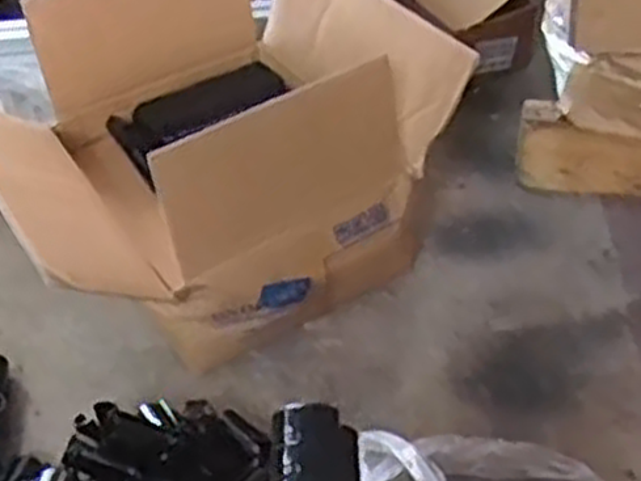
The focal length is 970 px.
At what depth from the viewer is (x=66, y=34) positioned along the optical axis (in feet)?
3.55

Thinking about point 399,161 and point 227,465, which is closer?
point 227,465

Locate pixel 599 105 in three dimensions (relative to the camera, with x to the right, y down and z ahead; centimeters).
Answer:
(28.8, -14.0, 100.5)

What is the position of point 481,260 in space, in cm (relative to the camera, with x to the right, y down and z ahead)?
(18.4, 2.2, 110.8)

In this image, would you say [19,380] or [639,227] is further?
[639,227]

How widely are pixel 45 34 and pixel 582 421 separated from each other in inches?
27.63

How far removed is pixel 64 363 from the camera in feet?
3.31

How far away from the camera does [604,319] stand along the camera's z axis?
1.05 metres

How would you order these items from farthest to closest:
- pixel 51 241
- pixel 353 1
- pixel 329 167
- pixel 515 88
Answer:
pixel 515 88, pixel 353 1, pixel 329 167, pixel 51 241

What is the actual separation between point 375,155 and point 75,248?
0.32 metres

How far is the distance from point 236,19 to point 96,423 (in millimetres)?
554

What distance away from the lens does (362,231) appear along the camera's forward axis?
100.2 centimetres

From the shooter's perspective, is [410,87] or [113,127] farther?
[113,127]

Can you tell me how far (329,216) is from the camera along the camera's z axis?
0.98 m

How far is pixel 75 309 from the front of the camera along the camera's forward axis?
1057mm

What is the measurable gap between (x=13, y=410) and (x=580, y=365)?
0.58 m

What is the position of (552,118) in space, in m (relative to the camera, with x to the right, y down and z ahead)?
(0.251, -0.132, 1.053)

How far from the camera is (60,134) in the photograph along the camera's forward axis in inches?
43.57

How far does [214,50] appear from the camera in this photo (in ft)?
3.90

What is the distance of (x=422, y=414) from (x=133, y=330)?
1.037 ft

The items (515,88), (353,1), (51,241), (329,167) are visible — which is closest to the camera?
(51,241)

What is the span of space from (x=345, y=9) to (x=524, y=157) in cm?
26.3

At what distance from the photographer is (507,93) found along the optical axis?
1377 millimetres
